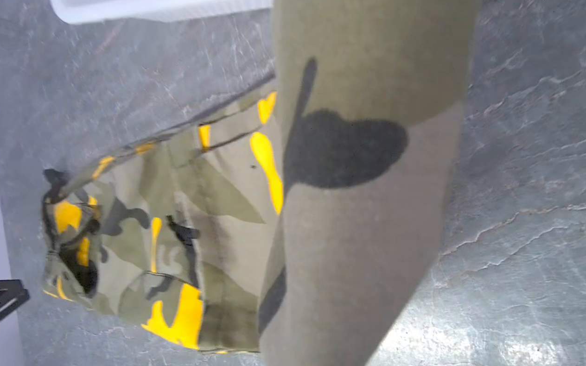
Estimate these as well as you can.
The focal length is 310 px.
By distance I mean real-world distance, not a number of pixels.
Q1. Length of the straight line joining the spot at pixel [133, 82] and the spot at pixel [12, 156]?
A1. 379 millimetres

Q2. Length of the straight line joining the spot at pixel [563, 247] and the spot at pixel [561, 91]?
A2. 99 millimetres

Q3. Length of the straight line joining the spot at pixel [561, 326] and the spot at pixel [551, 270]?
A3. 38 millimetres

